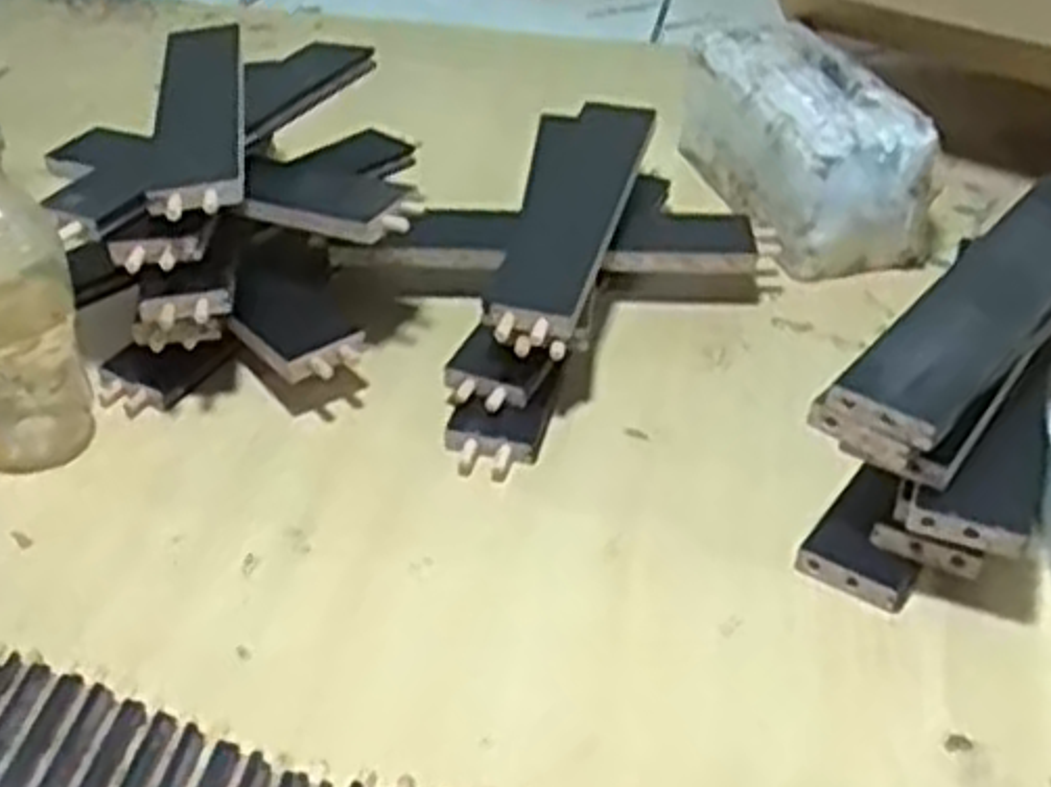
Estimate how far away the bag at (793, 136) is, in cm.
95.6
